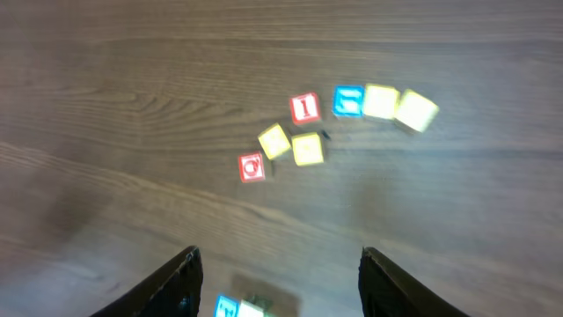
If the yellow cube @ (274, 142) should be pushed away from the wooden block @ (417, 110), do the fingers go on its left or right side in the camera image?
right
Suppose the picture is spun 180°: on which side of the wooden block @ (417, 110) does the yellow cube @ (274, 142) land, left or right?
right
